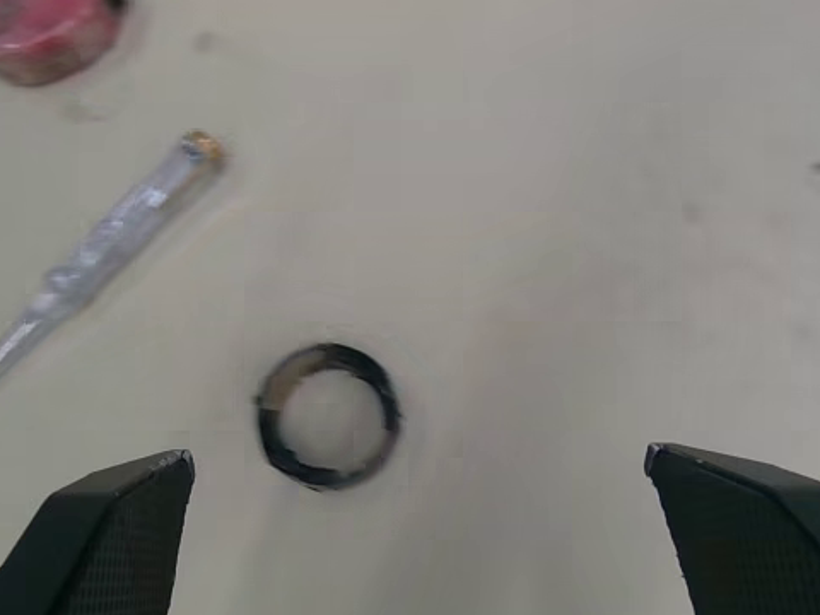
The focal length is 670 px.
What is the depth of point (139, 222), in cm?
23.2
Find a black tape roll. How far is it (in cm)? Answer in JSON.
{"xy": [316, 359], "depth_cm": 20.9}
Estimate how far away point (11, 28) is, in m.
0.249
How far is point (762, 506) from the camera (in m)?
0.075
